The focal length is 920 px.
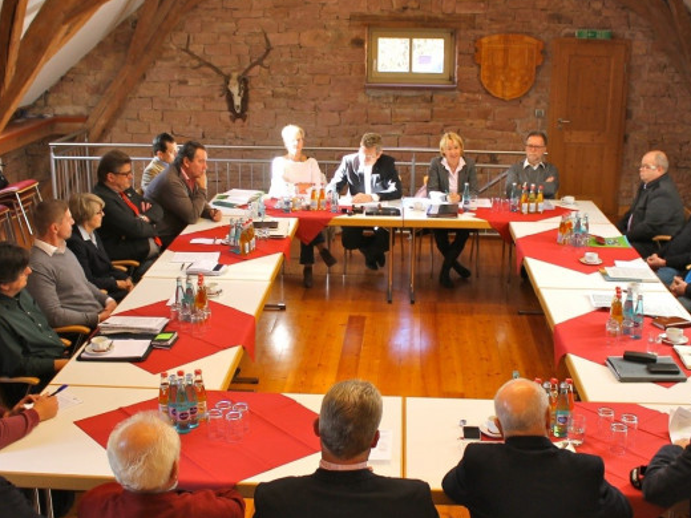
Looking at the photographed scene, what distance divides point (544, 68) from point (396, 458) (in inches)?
306

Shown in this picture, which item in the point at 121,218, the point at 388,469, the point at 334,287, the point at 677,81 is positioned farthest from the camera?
the point at 677,81

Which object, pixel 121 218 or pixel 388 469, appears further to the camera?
pixel 121 218

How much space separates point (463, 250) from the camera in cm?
840

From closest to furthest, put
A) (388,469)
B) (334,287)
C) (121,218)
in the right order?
(388,469)
(121,218)
(334,287)

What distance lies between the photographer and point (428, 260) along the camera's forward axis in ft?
27.5

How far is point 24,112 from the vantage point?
10637 millimetres

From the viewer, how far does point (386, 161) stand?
773 cm

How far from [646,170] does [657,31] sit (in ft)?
12.2

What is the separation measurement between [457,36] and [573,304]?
19.6 ft

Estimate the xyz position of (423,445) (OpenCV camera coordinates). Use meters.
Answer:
(0.30, 0.71, 3.47)

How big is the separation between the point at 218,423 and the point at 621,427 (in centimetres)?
155

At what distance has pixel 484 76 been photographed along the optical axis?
10331 millimetres

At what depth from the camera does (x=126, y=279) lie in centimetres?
606

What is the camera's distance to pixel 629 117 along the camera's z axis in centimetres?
1038

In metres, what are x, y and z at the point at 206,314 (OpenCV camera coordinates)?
(-0.70, 0.28, 4.69)

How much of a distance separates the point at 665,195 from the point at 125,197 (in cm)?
395

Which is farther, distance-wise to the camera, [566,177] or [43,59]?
[566,177]

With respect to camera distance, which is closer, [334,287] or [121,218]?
[121,218]

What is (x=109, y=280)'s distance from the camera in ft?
19.2

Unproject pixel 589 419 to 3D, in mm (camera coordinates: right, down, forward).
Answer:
(976, 641, 3641)

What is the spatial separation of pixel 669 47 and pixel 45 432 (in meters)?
8.53

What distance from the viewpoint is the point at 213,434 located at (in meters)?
3.55
